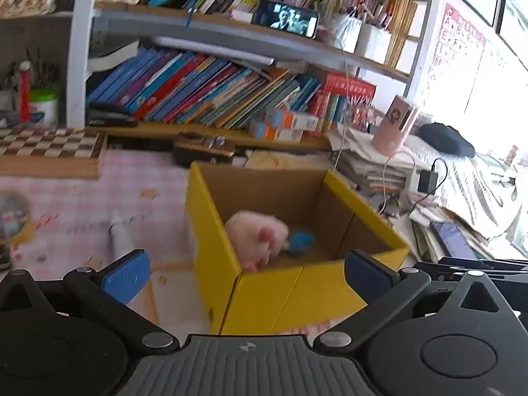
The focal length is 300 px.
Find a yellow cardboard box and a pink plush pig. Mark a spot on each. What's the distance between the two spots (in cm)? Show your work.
Yellow cardboard box: at (305, 290), depth ≈ 29.6 cm
Pink plush pig: at (257, 236), depth ≈ 38.6 cm
Difference across the image ≈ 6.2 cm
Depth difference = 38.6 - 29.6 = 9.0 cm
Distance = sqrt(difference across the image^2 + depth difference^2) = sqrt(6.2^2 + 9.0^2) = 10.9 cm
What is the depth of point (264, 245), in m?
0.39
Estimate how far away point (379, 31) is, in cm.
72.1
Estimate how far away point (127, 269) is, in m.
0.11
